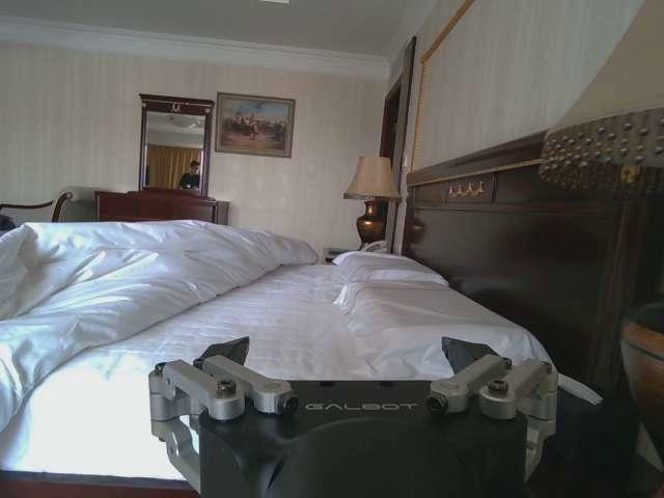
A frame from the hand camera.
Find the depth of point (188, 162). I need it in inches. 167.3 in
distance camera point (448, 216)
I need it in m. 1.855 m
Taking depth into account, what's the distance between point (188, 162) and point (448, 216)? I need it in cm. 322.1 cm
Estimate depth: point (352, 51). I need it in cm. 414.9 cm
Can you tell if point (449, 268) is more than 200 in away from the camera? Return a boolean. False
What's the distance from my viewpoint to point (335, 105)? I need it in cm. 426.4 cm
